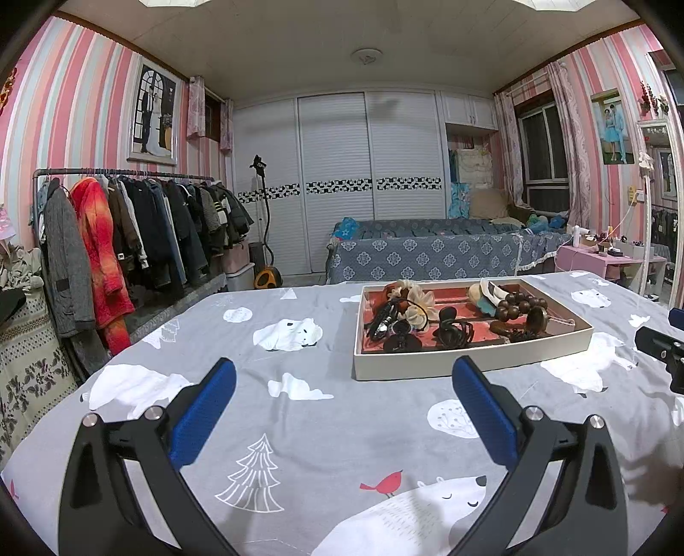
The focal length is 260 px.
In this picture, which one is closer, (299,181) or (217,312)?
(217,312)

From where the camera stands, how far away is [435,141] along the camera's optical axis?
3100mm

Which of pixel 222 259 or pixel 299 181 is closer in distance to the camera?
pixel 222 259

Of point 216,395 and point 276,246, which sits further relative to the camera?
point 276,246

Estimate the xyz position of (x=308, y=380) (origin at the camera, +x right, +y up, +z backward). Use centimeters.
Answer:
(-3.9, -11.3, -28.2)

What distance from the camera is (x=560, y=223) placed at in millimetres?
2048

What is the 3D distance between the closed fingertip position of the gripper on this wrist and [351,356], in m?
0.208

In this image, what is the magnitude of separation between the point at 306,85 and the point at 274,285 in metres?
2.779

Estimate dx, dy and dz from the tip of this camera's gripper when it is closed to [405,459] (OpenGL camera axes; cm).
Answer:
(4.9, -10.3, -3.5)

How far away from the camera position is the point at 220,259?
2.579 m

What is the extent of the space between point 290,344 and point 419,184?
135.38 inches

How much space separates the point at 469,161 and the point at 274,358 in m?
3.949

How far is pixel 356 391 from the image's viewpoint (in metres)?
0.258

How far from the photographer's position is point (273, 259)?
353.2 cm

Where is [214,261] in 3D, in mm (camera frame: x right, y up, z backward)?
(-1284, 190, -2427)

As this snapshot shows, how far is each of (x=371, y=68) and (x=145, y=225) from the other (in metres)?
3.039

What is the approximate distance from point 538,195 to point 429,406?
3.683m

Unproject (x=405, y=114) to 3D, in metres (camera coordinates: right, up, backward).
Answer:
(0.861, 2.269, -3.015)

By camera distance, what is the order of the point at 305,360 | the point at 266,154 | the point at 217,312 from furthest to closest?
the point at 266,154 > the point at 217,312 > the point at 305,360

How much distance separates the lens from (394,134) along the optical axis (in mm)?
3114

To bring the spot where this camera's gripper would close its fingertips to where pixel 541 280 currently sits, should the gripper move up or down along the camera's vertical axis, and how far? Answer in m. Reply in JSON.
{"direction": "up", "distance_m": 0.036}

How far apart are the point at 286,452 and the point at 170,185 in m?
1.930

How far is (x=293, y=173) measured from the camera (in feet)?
10.875

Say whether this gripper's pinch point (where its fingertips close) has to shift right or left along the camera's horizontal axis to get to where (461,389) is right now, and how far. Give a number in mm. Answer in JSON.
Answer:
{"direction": "right", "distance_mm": 49}

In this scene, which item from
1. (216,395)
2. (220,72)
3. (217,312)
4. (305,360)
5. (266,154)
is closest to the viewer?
(216,395)

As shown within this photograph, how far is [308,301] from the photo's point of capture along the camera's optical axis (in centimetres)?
52.3

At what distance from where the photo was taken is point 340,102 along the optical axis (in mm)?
3003
